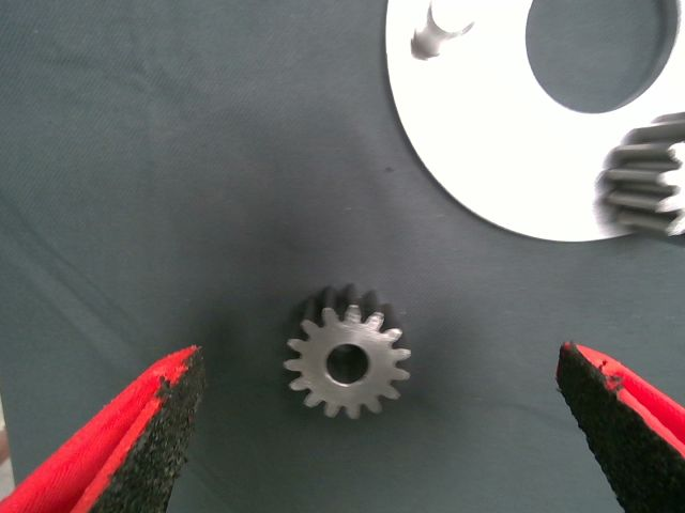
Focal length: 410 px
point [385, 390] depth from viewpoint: 14.5 cm
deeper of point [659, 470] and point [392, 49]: point [392, 49]
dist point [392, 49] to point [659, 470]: 12.8 cm
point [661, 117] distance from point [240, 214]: 15.0 cm
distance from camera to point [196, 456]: 17.9 cm
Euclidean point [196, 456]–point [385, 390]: 9.5 cm
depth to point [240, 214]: 15.1 cm
